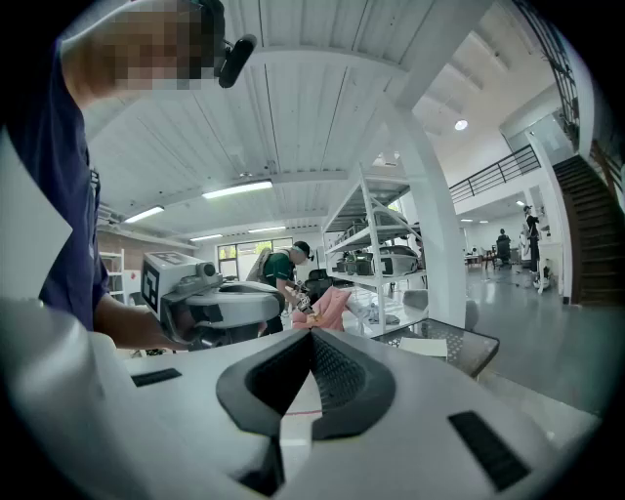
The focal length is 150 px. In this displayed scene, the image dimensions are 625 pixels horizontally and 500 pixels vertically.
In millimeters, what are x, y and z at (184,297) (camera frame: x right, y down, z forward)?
(-143, 51, 129)

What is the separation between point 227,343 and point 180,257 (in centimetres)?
14.3

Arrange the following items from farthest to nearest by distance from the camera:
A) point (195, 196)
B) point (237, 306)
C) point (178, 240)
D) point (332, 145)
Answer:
point (178, 240) > point (195, 196) > point (332, 145) > point (237, 306)

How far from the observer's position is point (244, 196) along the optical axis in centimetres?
280.0

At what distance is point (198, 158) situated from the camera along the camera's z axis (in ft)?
5.008

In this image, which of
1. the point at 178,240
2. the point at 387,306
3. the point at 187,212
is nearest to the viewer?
the point at 387,306

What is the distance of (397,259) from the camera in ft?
3.526

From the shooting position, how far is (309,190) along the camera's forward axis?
3.011 meters

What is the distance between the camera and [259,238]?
4191mm

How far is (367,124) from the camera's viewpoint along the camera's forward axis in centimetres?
144.1

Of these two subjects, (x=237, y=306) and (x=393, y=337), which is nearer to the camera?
(x=237, y=306)

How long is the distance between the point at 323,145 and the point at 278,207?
2083 millimetres

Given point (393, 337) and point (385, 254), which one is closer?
point (393, 337)

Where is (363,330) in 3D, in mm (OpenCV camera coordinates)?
(482, 752, 1256)

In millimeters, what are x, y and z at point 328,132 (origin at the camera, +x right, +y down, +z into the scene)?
(201, -1514, 1572)

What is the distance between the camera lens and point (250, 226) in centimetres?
387.3

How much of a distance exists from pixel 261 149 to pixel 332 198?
2.059 m

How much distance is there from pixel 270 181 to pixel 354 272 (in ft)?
5.657

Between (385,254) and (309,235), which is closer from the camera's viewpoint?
(385,254)

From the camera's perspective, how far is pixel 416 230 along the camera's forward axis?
3.776 ft

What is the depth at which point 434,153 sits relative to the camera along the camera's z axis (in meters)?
0.899

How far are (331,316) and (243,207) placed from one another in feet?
10.052

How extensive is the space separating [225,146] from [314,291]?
94.39 inches
